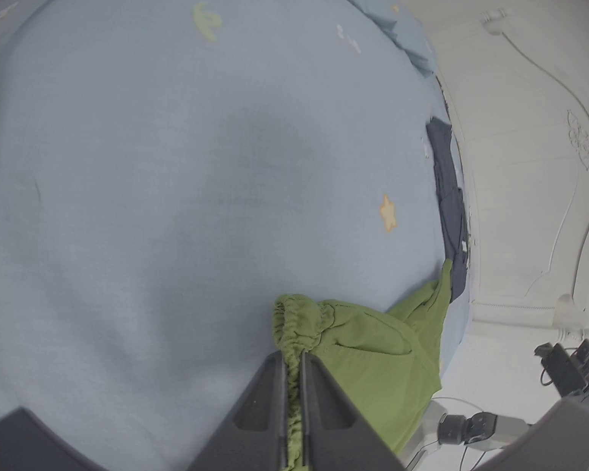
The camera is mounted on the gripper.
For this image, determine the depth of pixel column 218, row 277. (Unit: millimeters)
88 millimeters
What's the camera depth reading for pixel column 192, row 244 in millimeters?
83 millimeters
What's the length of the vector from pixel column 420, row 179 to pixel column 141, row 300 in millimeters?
349 millimeters
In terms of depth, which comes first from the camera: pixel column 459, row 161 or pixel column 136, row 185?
Pixel column 136, row 185
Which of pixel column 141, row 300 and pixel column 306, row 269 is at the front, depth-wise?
Pixel column 141, row 300
